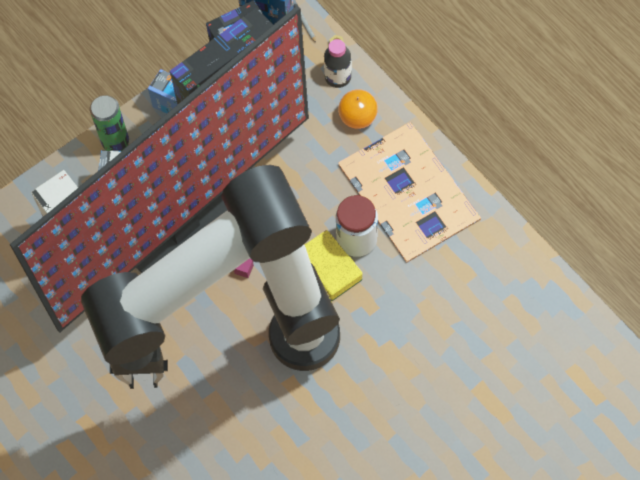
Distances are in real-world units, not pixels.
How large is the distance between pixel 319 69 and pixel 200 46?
0.89m

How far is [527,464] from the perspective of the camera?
8.101 feet

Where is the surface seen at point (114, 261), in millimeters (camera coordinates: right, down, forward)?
(-347, 36, 2467)

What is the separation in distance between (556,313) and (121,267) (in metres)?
0.77

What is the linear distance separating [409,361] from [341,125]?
48.3 centimetres

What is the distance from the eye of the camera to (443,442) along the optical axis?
2489mm

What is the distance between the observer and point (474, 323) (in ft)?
8.45

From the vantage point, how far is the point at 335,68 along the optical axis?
270.9cm

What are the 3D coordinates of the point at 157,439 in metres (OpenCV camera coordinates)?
(-0.279, 0.343, 2.506)

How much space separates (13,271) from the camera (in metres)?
2.64

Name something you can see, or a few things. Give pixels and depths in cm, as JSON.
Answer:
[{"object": "can", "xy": [109, 123], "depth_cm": 262.5}, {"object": "jar", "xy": [356, 225], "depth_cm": 253.0}]

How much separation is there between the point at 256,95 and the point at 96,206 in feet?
1.12

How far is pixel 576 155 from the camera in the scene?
3462 millimetres

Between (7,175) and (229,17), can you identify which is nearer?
(229,17)

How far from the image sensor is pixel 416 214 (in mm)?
2653

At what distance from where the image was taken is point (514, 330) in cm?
256.7

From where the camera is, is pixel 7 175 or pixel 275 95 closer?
pixel 275 95

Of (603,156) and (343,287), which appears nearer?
(343,287)
